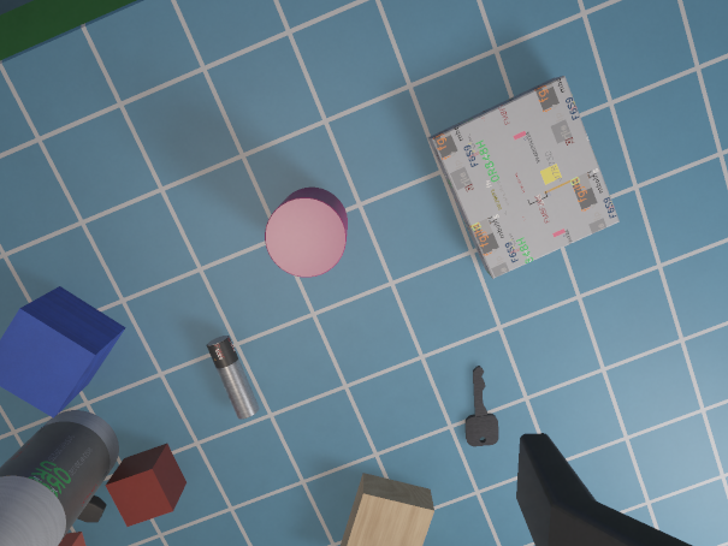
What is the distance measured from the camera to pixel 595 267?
0.369 meters

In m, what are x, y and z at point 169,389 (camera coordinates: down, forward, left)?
(0.072, 0.385, 0.120)

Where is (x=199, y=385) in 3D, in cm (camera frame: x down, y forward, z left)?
(6.9, 38.4, 10.2)

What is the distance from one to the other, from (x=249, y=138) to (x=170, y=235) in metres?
0.073

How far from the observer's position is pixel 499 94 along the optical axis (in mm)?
344

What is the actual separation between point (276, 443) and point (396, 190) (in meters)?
0.176

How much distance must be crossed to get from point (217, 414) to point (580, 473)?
0.774 ft

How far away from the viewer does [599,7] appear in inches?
13.15

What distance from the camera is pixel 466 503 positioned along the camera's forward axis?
1.332 feet

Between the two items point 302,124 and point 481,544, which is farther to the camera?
point 481,544

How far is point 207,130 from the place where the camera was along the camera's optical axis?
0.348 metres

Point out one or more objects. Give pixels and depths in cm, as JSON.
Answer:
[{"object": "bottle", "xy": [47, 485], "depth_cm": 32.0}, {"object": "cube", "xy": [52, 350], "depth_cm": 33.1}, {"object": "battery", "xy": [232, 377], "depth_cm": 36.8}, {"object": "box", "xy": [525, 177], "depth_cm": 33.4}, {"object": "key", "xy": [481, 417], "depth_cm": 38.8}, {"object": "block", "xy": [147, 485], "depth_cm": 36.7}]

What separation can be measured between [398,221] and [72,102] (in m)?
0.193

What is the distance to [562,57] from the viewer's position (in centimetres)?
34.0

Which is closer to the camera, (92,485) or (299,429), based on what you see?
(92,485)

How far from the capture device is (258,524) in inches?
16.07

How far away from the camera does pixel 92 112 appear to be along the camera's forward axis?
0.345 meters

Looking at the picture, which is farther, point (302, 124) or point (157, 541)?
point (157, 541)
